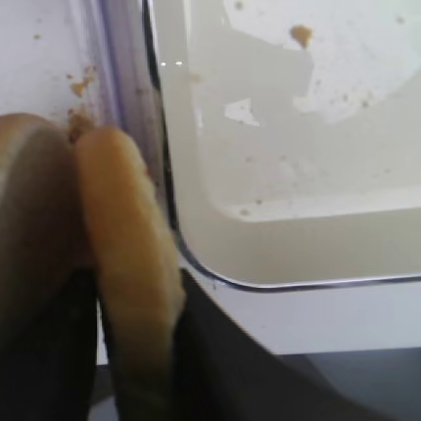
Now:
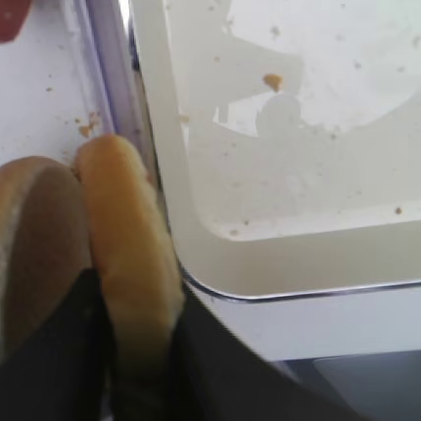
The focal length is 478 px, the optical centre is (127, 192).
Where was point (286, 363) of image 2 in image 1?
[289, 357]
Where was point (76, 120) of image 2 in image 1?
[68, 76]
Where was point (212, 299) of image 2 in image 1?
[215, 285]
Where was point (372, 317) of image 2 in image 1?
[386, 310]
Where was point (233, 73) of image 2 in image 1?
[256, 25]
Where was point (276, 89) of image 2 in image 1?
[305, 45]
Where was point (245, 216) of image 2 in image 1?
[258, 195]
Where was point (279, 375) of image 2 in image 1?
on the gripper
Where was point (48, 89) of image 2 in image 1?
[37, 36]
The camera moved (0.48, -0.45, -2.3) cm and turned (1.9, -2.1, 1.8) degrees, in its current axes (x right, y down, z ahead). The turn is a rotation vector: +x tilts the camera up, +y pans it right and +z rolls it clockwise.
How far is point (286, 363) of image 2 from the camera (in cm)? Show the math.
Match in image 1: (289, 357)
Lens distortion: small
With the camera's turn undone = (289, 357) rotated by (-1.9, 2.1, -1.8) degrees = (316, 372)
Shift in x = 316 - 286 = 30 px
Pixels from centre = 316 - 127 = 189 px
Depth = (focal length · move right - pixels from centre · move ahead) / shift = (478 · 0.48 - 189 · (-2.3)) / 30 = (229.44 - (-434.7)) / 30 = 664.14 / 30 = 22.1 cm
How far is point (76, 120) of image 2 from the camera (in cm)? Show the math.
Match in image 1: (68, 76)
Lens distortion: small
With the camera's turn undone = (68, 76) rotated by (-1.9, 2.1, -1.8) degrees = (83, 95)
Shift in y = 95 - 120 = -25 px
Pixels from centre = 95 - 192 = -97 px
Depth = (focal length · move down - pixels from centre · move ahead) / shift = (478 · (-0.45) - (-97) · (-2.3)) / (-25) = (-215.1 - 223.1) / (-25) = -438.2 / (-25) = 17.5 cm
